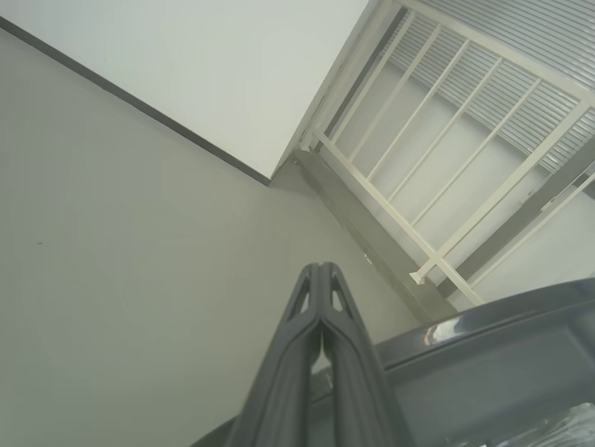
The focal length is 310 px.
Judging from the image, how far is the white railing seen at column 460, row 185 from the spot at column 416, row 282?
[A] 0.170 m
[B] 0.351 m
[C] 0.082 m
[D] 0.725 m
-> B
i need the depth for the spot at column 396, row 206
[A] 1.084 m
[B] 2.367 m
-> A
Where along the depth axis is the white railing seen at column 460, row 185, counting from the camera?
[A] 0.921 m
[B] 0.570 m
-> A
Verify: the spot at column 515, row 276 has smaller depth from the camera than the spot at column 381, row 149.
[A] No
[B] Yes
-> B
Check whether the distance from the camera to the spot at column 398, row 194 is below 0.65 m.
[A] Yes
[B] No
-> B
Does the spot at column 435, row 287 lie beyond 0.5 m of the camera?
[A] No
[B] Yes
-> B
